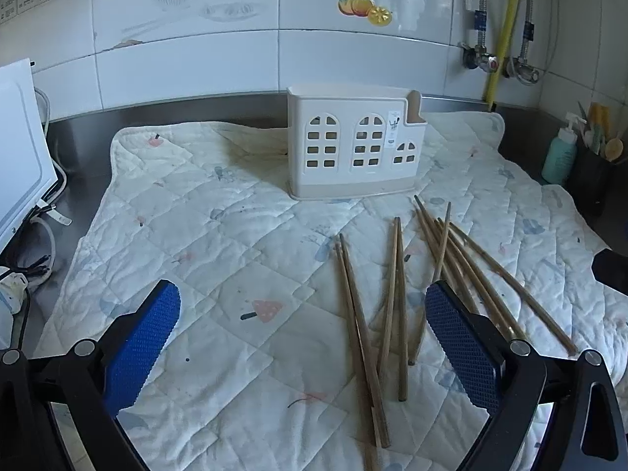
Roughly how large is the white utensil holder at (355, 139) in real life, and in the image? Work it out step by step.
Physical span ≈ 16.1 cm
Edges: (357, 85), (357, 197)
Apparent span = 197 − 85 = 112 px
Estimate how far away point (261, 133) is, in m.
0.487
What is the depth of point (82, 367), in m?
0.053
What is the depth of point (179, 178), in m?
0.456
